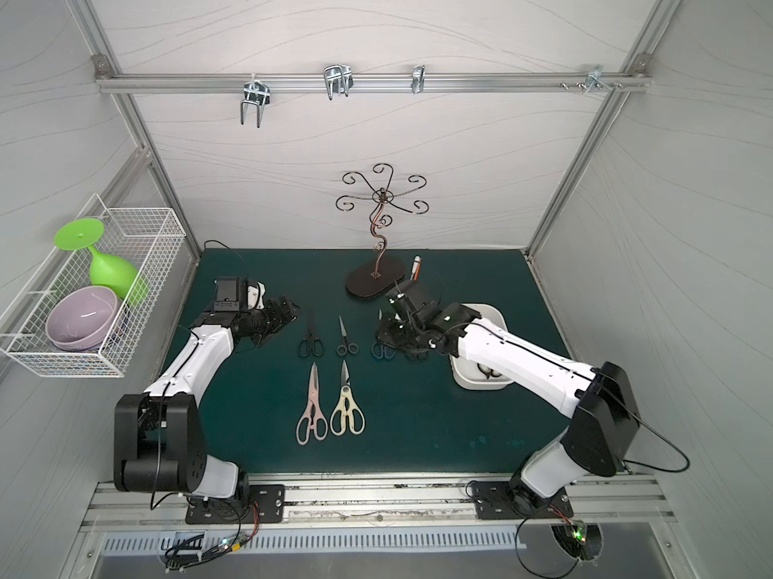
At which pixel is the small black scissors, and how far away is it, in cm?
(353, 348), 99.4 cm
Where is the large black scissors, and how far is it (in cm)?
(312, 344), 99.7 cm
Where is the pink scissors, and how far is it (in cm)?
(315, 420), 86.4 cm
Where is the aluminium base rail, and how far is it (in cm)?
(445, 503), 77.0 cm
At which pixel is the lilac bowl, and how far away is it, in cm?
(89, 314), 64.6 cm
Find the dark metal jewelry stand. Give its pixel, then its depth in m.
(376, 277), 1.147 m
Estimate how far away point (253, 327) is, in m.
0.749
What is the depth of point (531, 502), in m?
0.655
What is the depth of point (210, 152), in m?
0.982
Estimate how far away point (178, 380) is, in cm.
48.4
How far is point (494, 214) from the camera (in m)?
1.164
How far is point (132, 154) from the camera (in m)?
0.919
